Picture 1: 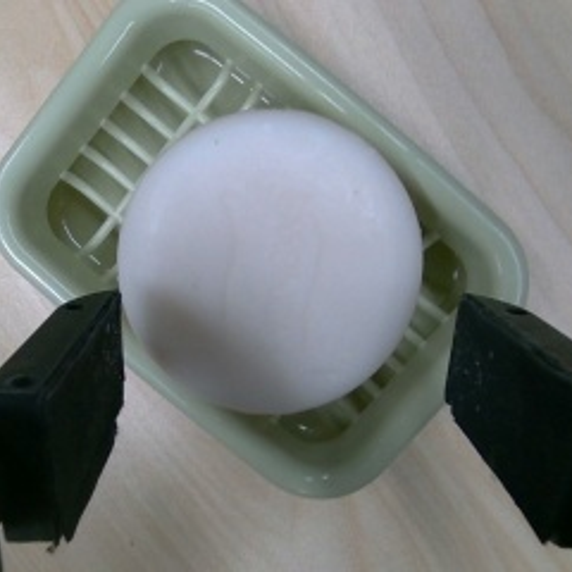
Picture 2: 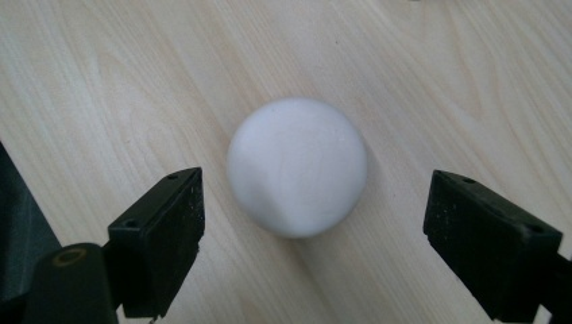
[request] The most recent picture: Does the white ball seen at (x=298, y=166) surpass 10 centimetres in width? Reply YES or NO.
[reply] NO
